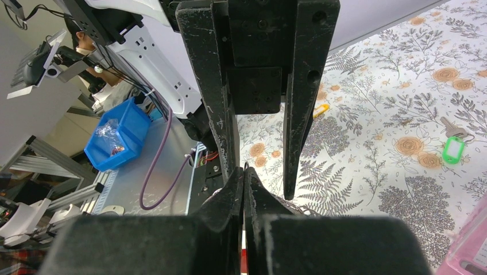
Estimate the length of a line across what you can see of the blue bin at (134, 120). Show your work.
Real span ≈ 24.2 cm
Edge pixels: (88, 156), (148, 117)
Apparent span = √((148 − 88)² + (156 − 117)²) = 72 px
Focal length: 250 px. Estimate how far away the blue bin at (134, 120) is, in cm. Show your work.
Distance from the camera = focal length × real span / apparent span = 250 × 24.2 / 72 = 84.0 cm
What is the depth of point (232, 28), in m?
0.14
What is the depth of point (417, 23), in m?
0.61
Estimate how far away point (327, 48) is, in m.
0.14
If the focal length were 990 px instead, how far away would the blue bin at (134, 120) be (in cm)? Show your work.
Distance from the camera = focal length × real span / apparent span = 990 × 24.2 / 72 = 332.8 cm
